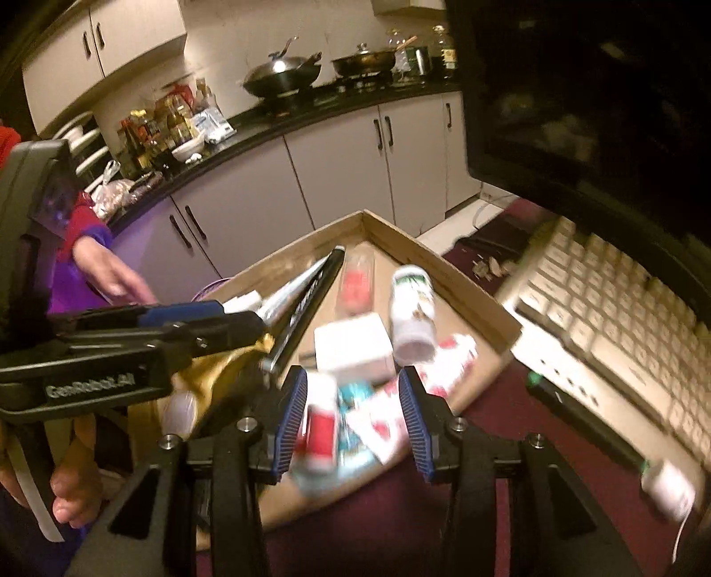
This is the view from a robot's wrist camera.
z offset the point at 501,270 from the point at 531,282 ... 5.1 centimetres
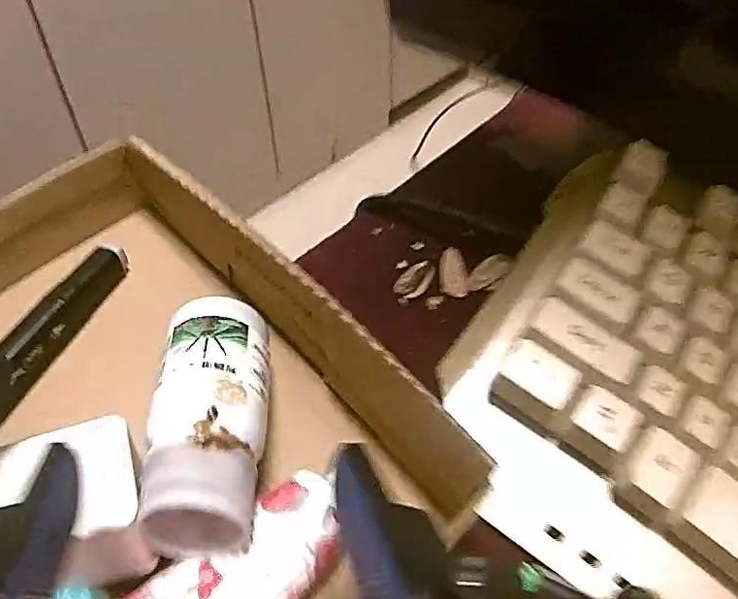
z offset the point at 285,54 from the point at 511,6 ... 87.3 centimetres
